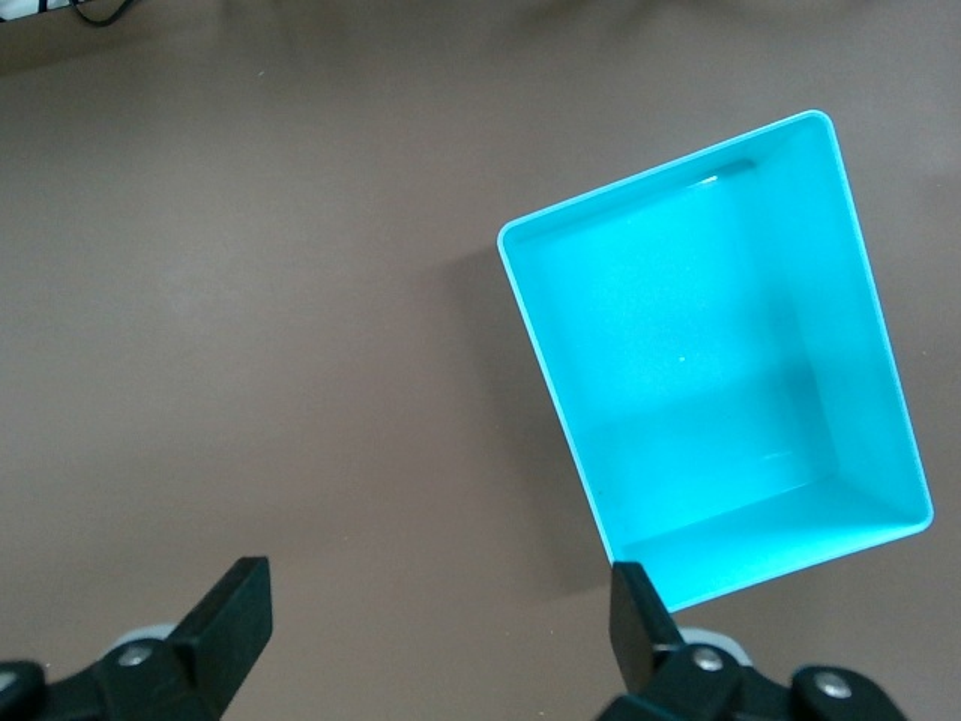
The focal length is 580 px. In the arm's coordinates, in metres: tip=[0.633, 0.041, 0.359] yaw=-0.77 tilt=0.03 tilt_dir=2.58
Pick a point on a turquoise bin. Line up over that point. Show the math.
Turquoise bin: pixel (698, 304)
Spot straight below the gripper: (481, 379)
Error right in the picture ~ 0.193 m
Error up in the picture ~ 0.066 m
Picture right, in the arm's axes = (cos(yaw), sin(yaw)) = (cos(-0.77), sin(-0.77)) = (0.718, -0.696)
Picture up, in the arm's axes = (-sin(yaw), cos(yaw)) = (0.696, 0.718)
Move = error right * picture right + error up * picture up = 0.193 * (0.718, -0.696) + 0.066 * (0.696, 0.718) = (0.185, -0.087) m
Target = tip + move = (0.633, 0.041) + (0.185, -0.087) = (0.818, -0.046) m
Distance to move = sqrt(0.185**2 + (-0.087)**2) = 0.204 m
Lined up to begin with (within 0.02 m)? 0.204 >= 0.02, so no
